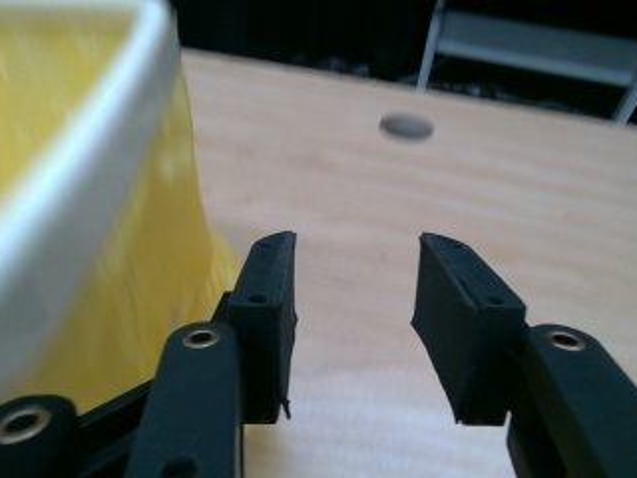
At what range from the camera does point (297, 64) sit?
2.034m

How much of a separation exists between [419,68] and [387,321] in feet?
6.073

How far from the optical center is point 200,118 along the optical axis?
1.284 ft

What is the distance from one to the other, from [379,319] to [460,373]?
16.1cm

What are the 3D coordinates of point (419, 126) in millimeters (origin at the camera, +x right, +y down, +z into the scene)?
(93, -104, 401)

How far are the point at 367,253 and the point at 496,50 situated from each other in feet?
5.369

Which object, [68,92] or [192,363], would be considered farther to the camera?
[68,92]

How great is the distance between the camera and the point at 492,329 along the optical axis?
0.072 meters

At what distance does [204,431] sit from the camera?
0.050 metres

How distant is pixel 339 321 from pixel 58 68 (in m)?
0.171

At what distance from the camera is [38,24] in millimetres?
159

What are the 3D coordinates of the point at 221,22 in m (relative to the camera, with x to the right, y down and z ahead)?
(-0.315, -0.705, 1.407)

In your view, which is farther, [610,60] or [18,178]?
[610,60]

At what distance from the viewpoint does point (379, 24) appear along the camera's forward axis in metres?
1.820

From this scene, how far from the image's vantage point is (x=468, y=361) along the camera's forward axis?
0.074 meters

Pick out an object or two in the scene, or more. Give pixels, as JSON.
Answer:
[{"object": "bin", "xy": [28, 200]}]

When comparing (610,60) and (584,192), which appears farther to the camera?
(610,60)

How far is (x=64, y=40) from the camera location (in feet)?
0.525
